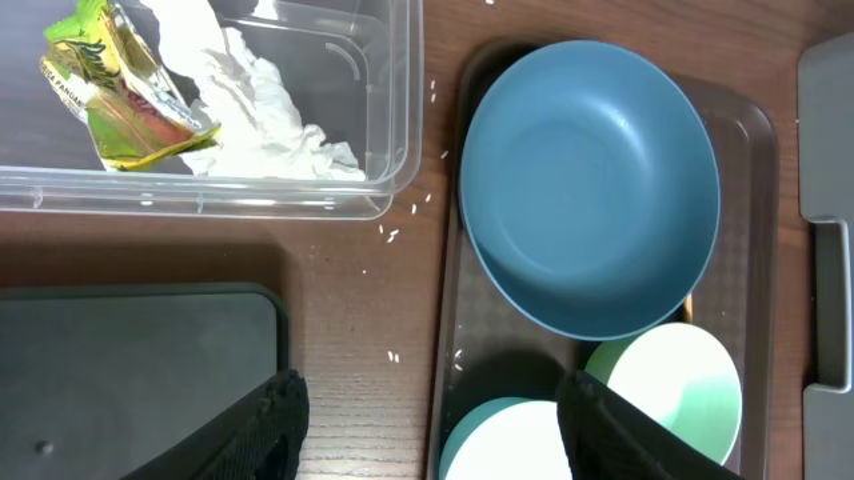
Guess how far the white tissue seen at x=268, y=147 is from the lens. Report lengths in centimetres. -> Roughly 23 cm from the viewpoint.
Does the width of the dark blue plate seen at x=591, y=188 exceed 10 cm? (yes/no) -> yes
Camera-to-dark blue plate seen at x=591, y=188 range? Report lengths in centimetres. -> The depth is 34 cm.
